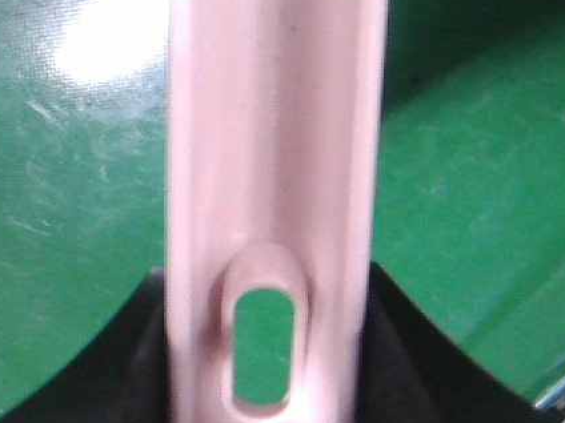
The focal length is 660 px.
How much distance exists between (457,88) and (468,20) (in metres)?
0.019

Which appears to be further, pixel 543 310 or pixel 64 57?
pixel 543 310

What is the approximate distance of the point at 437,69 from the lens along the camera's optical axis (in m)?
0.173

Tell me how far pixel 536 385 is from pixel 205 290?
17.4cm

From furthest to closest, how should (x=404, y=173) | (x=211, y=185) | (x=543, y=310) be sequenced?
(x=543, y=310) → (x=404, y=173) → (x=211, y=185)

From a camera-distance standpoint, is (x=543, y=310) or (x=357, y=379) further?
(x=543, y=310)

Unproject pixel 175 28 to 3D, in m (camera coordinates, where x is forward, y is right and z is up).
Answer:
(0.095, -0.016, 0.027)

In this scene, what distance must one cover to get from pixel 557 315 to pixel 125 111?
6.00 inches

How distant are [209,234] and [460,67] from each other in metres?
0.097

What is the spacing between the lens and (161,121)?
7.20 inches

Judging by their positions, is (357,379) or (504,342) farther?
(504,342)

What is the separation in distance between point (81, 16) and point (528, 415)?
5.49 inches

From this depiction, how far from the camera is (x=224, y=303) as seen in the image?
100mm

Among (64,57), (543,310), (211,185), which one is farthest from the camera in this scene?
(543,310)

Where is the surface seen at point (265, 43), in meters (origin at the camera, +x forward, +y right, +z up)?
(0.109, -0.003, 0.029)

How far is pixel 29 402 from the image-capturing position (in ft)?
0.261

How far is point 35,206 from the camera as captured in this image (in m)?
0.202

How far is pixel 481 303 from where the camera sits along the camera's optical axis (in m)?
0.221

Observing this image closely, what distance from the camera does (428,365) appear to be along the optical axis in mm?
86

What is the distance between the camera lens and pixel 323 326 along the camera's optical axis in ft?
0.312

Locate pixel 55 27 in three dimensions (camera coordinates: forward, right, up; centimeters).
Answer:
(16.7, -5.9, 4.8)

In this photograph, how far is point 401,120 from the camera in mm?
182

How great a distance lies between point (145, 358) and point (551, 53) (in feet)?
0.436
